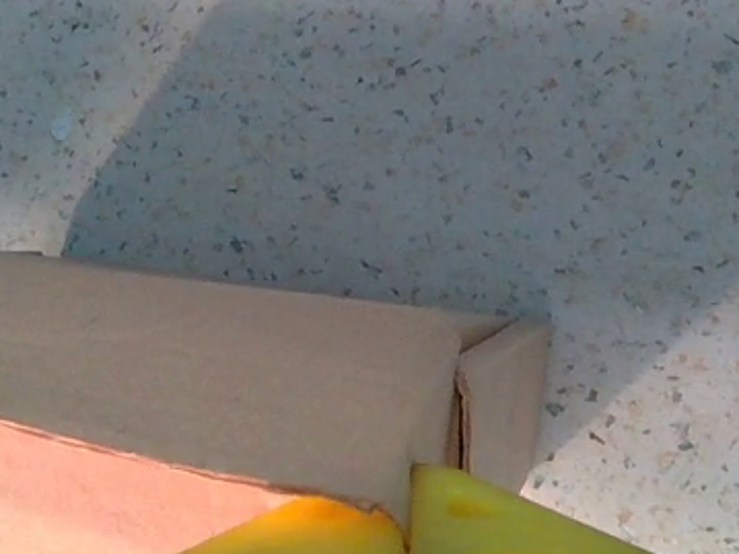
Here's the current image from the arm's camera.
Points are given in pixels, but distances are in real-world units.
The distance of the spot at pixel (620, 176) from the spot at pixel (420, 406) is about 125 mm.
The distance of the spot at pixel (9, 458) from the spot at pixel (258, 540) is about 40 mm.
The distance of the spot at pixel (507, 497) from the spot at pixel (274, 250) is about 153 mm.
From the camera's viewpoint, the closer of the spot at pixel (711, 44) and the spot at pixel (507, 497) is the spot at pixel (507, 497).
From the lens, the spot at pixel (420, 406) is about 97 mm away.
Seen from the camera, the spot at pixel (9, 458) lies at a depth of 99 mm.
The range from the camera to the spot at pixel (620, 176) is 200 mm.
With the spot at pixel (258, 540) set to zero depth, the spot at pixel (274, 250) sits at 152 mm.
